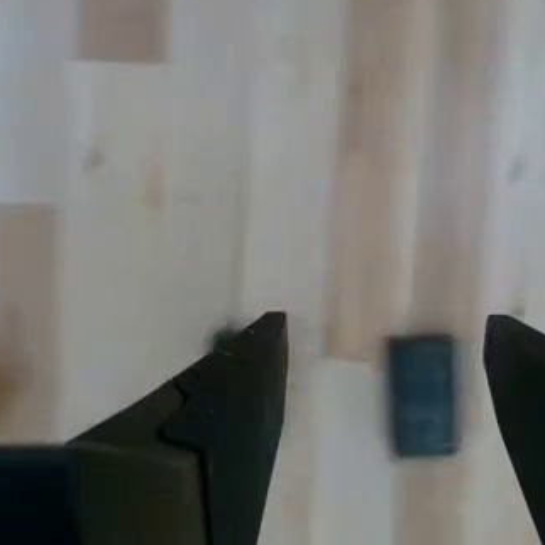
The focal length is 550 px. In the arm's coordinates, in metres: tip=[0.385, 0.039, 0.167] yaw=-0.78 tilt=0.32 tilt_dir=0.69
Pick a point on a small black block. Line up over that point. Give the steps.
Small black block: at (423, 393)
Where the gripper would land: (345, 264)
Error right in the image ≈ 0.039 m
Error up in the image ≈ -0.065 m
Image right, in the arm's axes = (cos(yaw), sin(yaw)) = (cos(-0.78), sin(-0.78)) = (0.711, -0.703)
Image up, in the arm's axes = (-sin(yaw), cos(yaw)) = (0.703, 0.711)
Move = error right * image right + error up * image up = 0.039 * (0.711, -0.703) + (-0.065) * (0.703, 0.711) = (-0.018, -0.074) m
Target = tip + move = (0.385, 0.039) + (-0.018, -0.074) = (0.367, -0.035) m
Length of the move = sqrt((-0.018)^2 + (-0.074)^2) = 0.076 m
Lined up already (within 0.02 m)? 0.076 >= 0.02, so no
